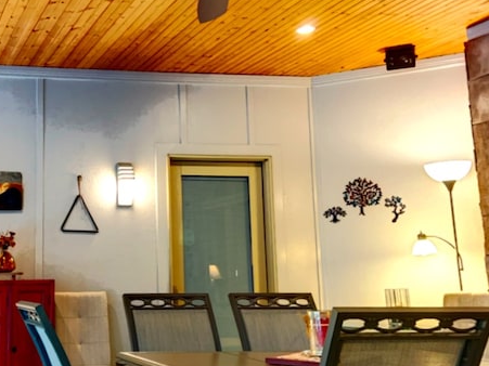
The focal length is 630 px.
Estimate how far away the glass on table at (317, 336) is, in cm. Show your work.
Opposite edges: (317, 310), (315, 356)
True span ≈ 18.0 cm
Span in the image = sqrt((317 - 315)^2 + (356 - 310)^2) = 46 px
Depth = focal length * true span / span in the image = 630 * 18.0 / 46 = 246.5 cm
